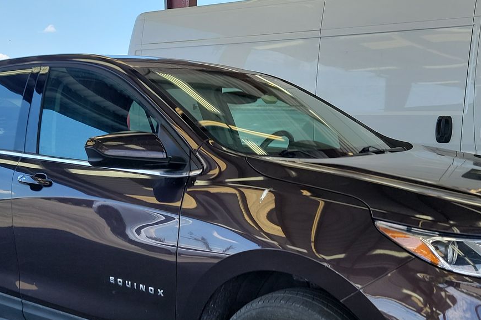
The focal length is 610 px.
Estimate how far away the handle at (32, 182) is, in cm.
281.4
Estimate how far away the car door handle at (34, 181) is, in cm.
281.4
